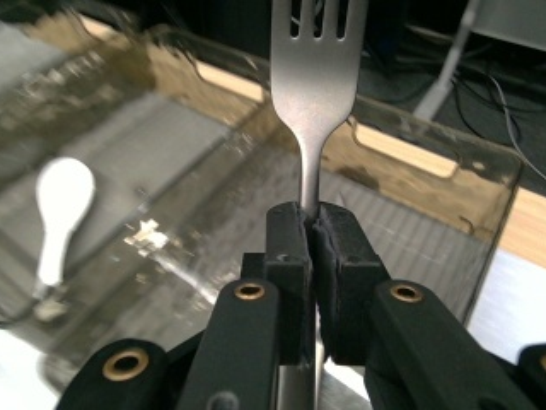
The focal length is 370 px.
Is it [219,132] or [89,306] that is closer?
[89,306]

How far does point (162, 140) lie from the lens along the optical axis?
363mm

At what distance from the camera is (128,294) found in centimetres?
19.6

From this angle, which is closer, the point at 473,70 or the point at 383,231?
the point at 383,231

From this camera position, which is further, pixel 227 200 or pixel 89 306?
pixel 227 200

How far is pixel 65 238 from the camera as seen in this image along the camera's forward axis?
0.276 meters

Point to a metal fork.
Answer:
(316,77)

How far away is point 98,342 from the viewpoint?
19.0 centimetres

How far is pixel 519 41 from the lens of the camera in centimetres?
136.7

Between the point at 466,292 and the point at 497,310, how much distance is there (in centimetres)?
7.3

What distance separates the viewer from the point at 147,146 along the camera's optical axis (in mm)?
359

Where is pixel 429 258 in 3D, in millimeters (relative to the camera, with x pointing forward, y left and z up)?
(280, -117, -40)

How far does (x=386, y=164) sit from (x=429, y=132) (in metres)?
0.047

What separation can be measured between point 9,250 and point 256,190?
0.658ft

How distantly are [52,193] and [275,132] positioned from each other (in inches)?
7.39

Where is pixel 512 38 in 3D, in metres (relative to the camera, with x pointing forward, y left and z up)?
(1.371, -0.887, 0.616)

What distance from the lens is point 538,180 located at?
1195 millimetres

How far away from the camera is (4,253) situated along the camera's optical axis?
0.935 feet
